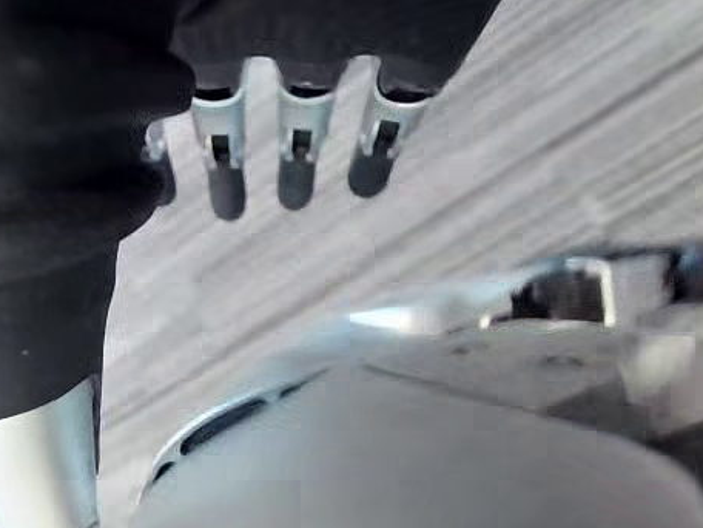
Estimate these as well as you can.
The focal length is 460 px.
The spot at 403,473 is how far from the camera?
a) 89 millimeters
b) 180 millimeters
a
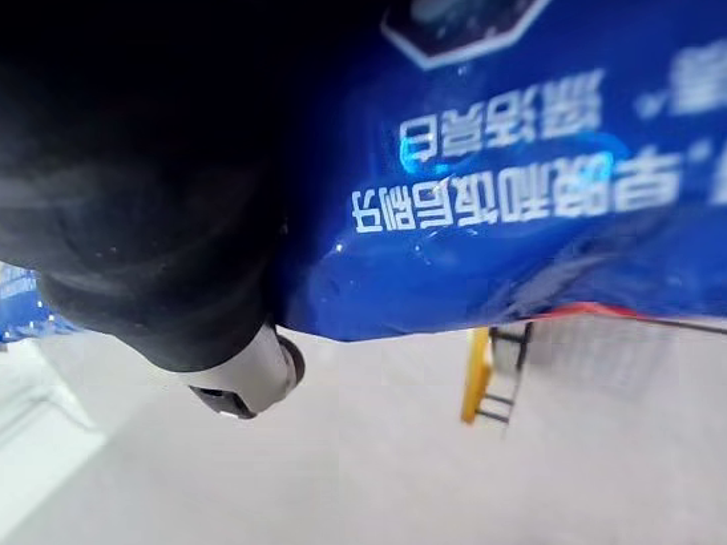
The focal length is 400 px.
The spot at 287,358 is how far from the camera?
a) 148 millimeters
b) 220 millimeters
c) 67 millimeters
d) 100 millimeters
d
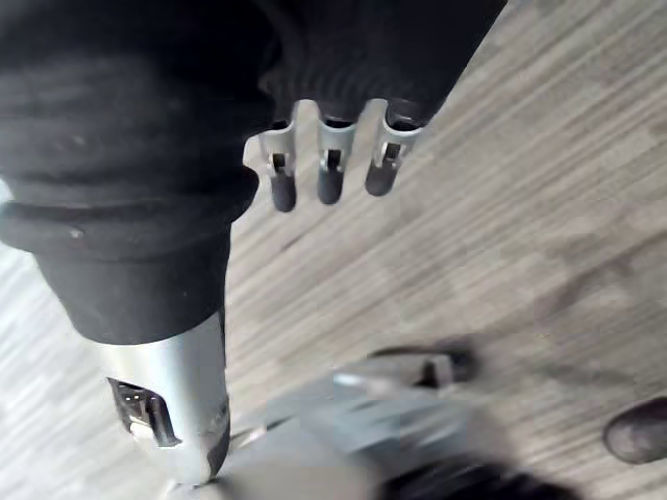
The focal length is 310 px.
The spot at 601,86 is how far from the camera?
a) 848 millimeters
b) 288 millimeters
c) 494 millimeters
c
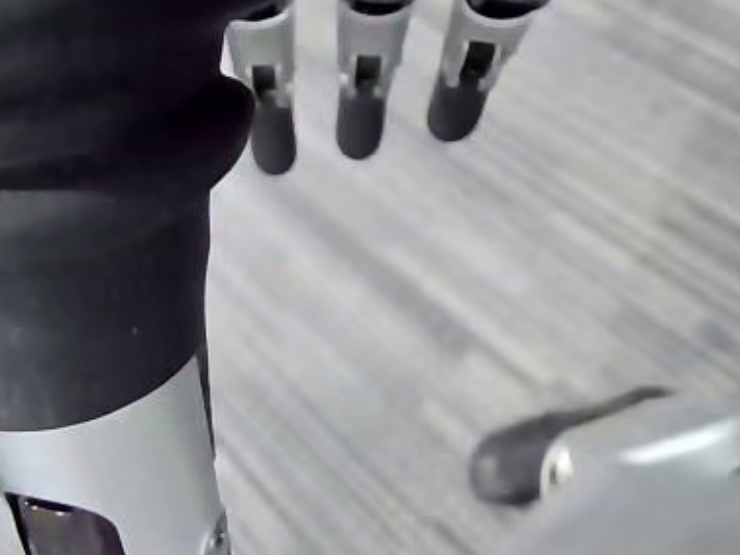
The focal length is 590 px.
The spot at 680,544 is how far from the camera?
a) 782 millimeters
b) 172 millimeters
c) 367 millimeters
b
